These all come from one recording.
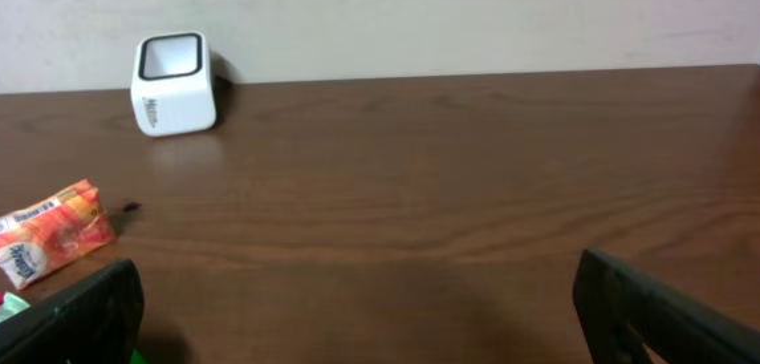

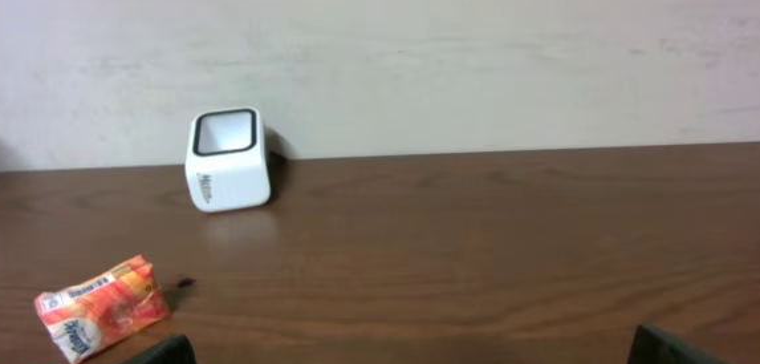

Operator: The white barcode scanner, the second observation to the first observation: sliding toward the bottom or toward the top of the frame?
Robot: toward the top
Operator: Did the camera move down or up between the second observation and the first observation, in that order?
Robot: down
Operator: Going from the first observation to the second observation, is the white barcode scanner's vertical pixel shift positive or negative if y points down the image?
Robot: positive
